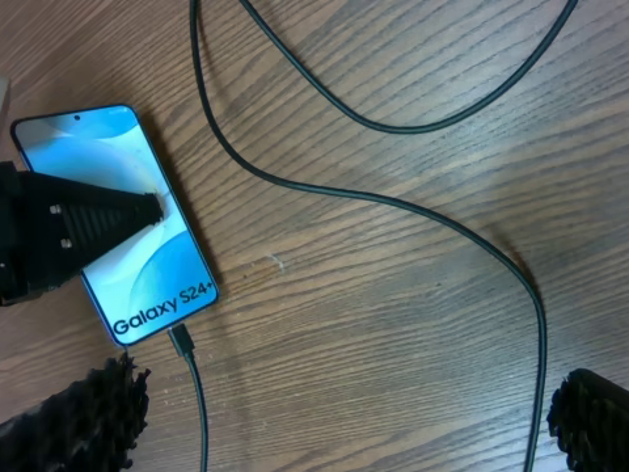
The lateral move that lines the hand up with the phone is 15.0 cm left.
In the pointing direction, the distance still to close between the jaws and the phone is 18.6 cm.
